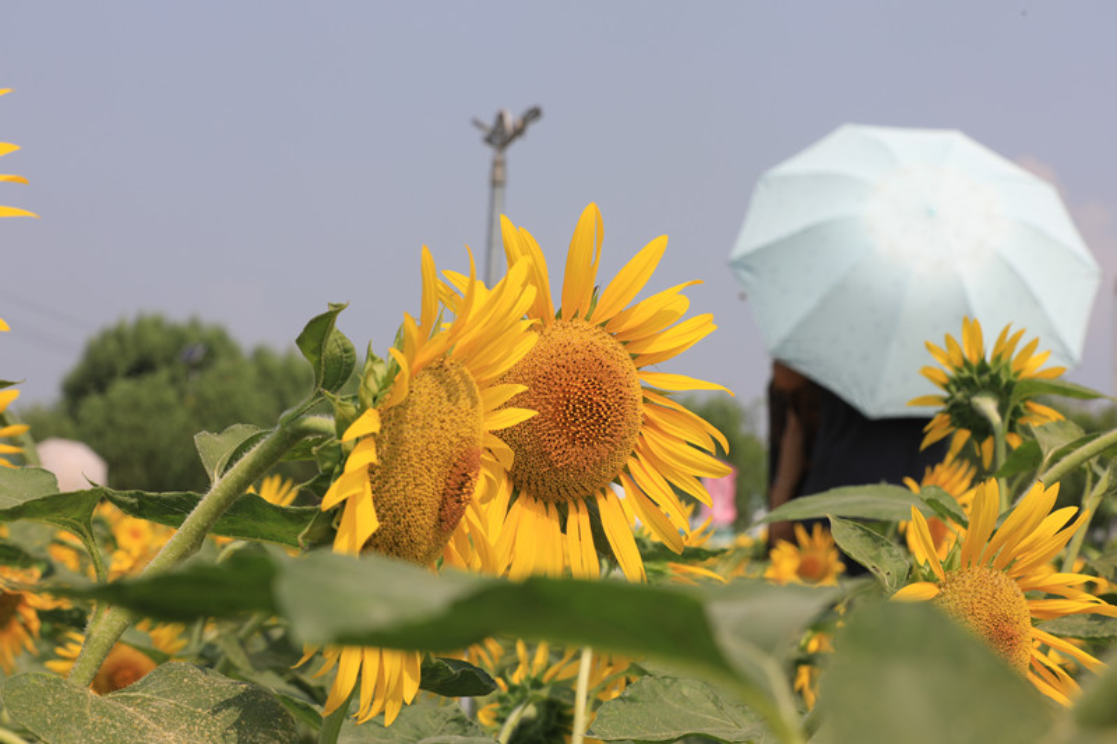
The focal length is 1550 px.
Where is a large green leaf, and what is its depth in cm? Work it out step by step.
Pixel: (500, 606)
Opposite edges: (87, 589), (796, 634)
Size in pixels = sqrt((796 - 87)^2 + (634 - 589)^2) = 710 px
True size ≈ 24.8 cm
Distance = focal length * true size / size in pixels = 1550 * 24.8 / 710 = 54.1 cm
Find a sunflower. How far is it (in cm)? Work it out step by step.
Pixel: (426, 461)
Opposite edges: (359, 720), (472, 260)
Size in pixels = sqrt((472 - 359)^2 + (720 - 260)^2) = 474 px
True size ≈ 27.6 cm
Distance = focal length * true size / size in pixels = 1550 * 27.6 / 474 = 90.3 cm
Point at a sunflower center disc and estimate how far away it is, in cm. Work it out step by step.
Pixel: (426, 464)
Opposite edges: (404, 557), (451, 362)
Size in pixels = sqrt((451 - 404)^2 + (557 - 362)^2) = 201 px
True size ≈ 11.6 cm
Distance = focal length * true size / size in pixels = 1550 * 11.6 / 201 = 89.5 cm
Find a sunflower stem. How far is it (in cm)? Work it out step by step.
Pixel: (196, 532)
Opposite edges: (70, 680), (305, 418)
Size in pixels = sqrt((305 - 70)^2 + (680 - 418)^2) = 352 px
True size ≈ 19.7 cm
Distance = focal length * true size / size in pixels = 1550 * 19.7 / 352 = 86.7 cm
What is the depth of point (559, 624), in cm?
54.3
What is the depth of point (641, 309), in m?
1.122
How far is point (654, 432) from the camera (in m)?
1.166
